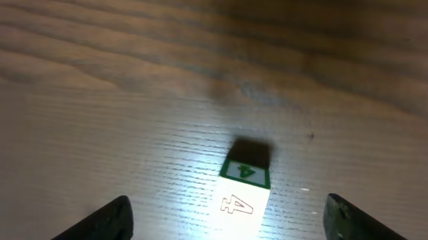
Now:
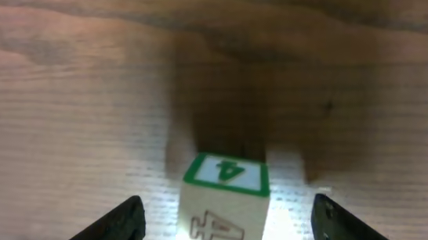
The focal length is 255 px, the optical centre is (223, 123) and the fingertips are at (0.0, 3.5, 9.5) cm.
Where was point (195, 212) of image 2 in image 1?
[225, 194]
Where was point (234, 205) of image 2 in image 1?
[249, 193]
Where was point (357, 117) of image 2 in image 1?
[329, 145]
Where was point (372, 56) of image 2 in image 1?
[341, 108]
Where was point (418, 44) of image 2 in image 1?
[368, 104]
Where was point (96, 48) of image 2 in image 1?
[164, 84]
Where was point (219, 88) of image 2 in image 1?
[242, 119]
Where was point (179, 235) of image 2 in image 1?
[213, 208]
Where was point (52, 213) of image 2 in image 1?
[115, 191]
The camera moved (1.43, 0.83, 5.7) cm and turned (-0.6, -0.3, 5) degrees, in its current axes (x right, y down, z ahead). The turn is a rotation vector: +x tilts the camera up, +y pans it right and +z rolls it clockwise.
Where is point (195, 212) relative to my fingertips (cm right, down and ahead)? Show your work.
Same point in image 1: (225, 194)
Lens distortion: small
Corrected for the turn = (225, 194) rotated by (0.6, 0.3, -5) degrees = (232, 191)
Disparity in x = 232 - 195 = 37 px
Pixels from centre = 232 - 223 = 9 px
Depth = (focal length · move right - pixels from centre · move ahead) / disparity = (255 · 1.43 - 9 · 5.7) / 37 = (364.65 - 51.3) / 37 = 313.35 / 37 = 8.5 cm
Right of the camera = (x - centre x) · depth / focal length = (195 - 223) · 8.5 / 255 = -0.9 cm
Down from the camera = (y - centre y) · depth / focal length = (212 - 123) · 8.5 / 255 = 3.0 cm
Offset = (right, down, depth) - fingertips = (-0.9, 3.0, 8.5) - (0.0, 3.5, 9.5) = (-0.9, -0.5, -1.0) cm
Is that point where the fingertips would close? yes
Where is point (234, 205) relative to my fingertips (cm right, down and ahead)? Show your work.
Same point in image 1: (249, 193)
Lens distortion: small
Corrected for the turn = (249, 193) rotated by (0.6, 0.3, -5) degrees = (256, 188)
Disparity in x = 256 - 234 = 22 px
Pixels from centre = 256 - 223 = 33 px
Depth = (focal length · move right - pixels from centre · move ahead) / disparity = (255 · 1.43 - 33 · 5.7) / 22 = (364.65 - 188.1) / 22 = 176.55 / 22 = 8.0 cm
Right of the camera = (x - centre x) · depth / focal length = (234 - 223) · 8.0 / 255 = 0.3 cm
Down from the camera = (y - centre y) · depth / focal length = (205 - 123) · 8.0 / 255 = 2.6 cm
Offset = (right, down, depth) - fingertips = (0.3, 2.6, 8.0) - (0.0, 3.5, 9.5) = (0.3, -0.9, -1.5) cm
Is that point where the fingertips would close? maybe
